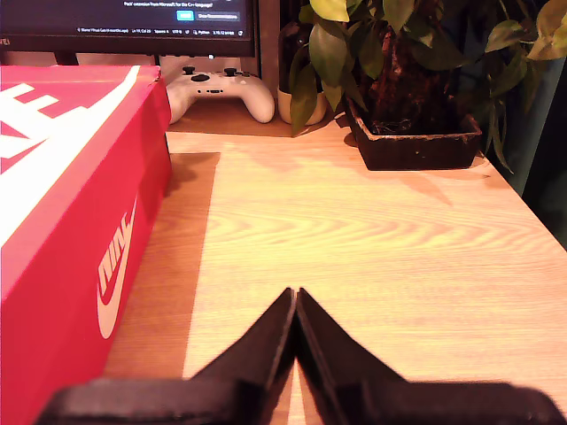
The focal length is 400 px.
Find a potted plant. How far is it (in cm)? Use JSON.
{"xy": [412, 147], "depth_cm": 42.6}
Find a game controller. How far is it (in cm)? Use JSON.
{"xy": [221, 88], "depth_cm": 54.6}
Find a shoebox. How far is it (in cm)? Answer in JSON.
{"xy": [71, 204], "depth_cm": 20.3}
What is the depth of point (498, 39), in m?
0.360
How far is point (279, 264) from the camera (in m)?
0.325
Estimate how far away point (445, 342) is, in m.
0.265
